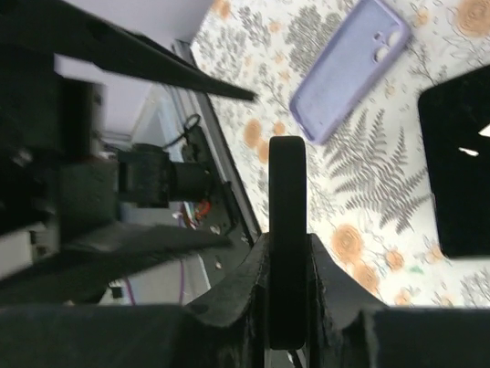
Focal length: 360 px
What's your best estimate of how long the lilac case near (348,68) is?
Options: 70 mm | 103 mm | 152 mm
152 mm

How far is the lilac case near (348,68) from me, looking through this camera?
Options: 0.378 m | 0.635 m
0.378 m

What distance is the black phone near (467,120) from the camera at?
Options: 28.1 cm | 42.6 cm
28.1 cm

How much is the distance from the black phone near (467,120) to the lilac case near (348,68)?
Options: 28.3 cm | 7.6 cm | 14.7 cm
14.7 cm

